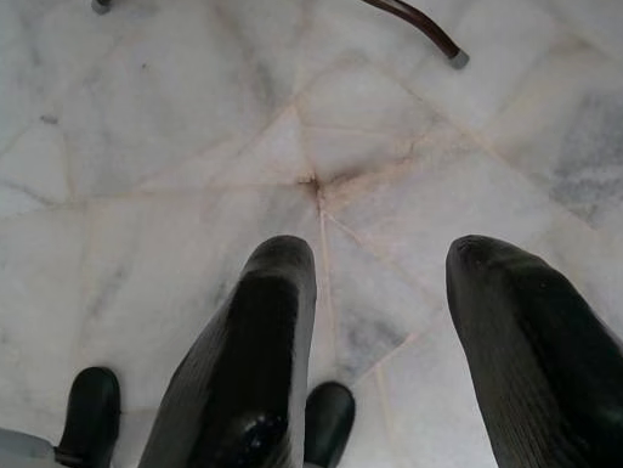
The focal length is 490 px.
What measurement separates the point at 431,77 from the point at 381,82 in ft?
0.264

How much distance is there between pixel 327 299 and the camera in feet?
2.287

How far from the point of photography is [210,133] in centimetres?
78.5

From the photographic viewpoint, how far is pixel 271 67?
0.810m

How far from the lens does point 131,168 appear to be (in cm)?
78.0

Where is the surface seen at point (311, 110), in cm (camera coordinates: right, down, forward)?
(0.0, -19.7, 77.9)

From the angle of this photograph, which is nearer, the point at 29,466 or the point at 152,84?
the point at 29,466

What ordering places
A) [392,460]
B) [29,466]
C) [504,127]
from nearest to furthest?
[29,466] → [392,460] → [504,127]

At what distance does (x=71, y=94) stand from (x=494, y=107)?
707 mm

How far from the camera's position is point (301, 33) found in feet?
2.703

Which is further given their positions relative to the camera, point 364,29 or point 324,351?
point 364,29

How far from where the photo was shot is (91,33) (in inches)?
34.25

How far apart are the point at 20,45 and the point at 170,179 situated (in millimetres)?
412

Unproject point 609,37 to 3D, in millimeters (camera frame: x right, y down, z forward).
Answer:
(505, -334, 815)

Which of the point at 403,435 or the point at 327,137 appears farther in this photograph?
the point at 327,137

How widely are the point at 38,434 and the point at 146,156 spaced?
16.94 inches

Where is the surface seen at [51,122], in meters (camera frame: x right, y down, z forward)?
(-0.440, -0.189, 0.825)

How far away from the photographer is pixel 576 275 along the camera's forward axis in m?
0.681

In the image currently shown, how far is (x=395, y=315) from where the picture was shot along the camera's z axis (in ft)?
2.242

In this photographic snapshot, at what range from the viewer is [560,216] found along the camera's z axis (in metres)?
0.703

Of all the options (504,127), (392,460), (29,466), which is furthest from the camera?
(504,127)

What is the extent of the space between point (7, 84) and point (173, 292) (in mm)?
502

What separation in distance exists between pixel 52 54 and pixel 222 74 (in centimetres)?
32.1
